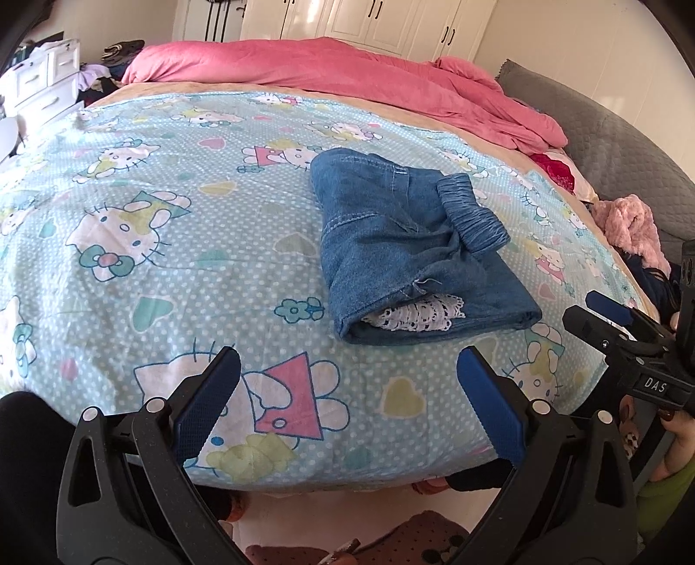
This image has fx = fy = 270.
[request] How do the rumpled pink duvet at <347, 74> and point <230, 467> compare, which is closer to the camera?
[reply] point <230, 467>
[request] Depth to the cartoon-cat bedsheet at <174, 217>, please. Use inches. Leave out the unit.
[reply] 7.2
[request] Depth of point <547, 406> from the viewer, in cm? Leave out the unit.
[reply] 6.0
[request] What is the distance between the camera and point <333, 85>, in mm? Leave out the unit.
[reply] 608
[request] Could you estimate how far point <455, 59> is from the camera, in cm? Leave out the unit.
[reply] 84.8
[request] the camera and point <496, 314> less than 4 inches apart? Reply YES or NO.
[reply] NO.
